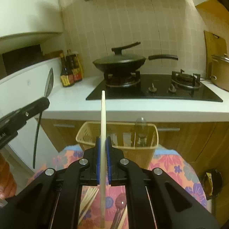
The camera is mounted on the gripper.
How much distance separates the camera from the basket located at (118, 135)? Report lengths in cm. Answer in a sentence.
The basket located at (118, 135) appears at a camera distance of 28.9 centimetres.

Do you think point (118, 56) or the flowered cloth located at (171, 163) is closer to the camera? Answer in a sentence.
In the depth comparison of point (118, 56) and the flowered cloth located at (171, 163), the closer one is the flowered cloth located at (171, 163).

How far would I have to move to get from the flowered cloth located at (171, 163) to the basket located at (118, 135) in a straight line? Report lengths in cm. Answer in a sentence.
The real-world distance between the flowered cloth located at (171, 163) and the basket located at (118, 135) is approximately 20.6 centimetres.

Guess how far point (90, 35) is from the lens. Report lengths in cm. Answer in a sentence.
From where the picture was taken, point (90, 35) is about 72.0 centimetres away.

What is the direct line distance between point (118, 56) and point (106, 58)? Report lengths in cm. Tell me briefly.
Going straight from point (118, 56) to point (106, 58) covers 7.1 centimetres.

Point (79, 37) is how far from point (90, 35)? Report lengths in cm. Answer in a sentence.
In the real scene, point (90, 35) and point (79, 37) are separated by 11.0 centimetres, point to point.

Depth to point (79, 37), please. Report lengths in cm. Answer in a sentence.
As far as I can tell, point (79, 37) is 74.1 centimetres from the camera.

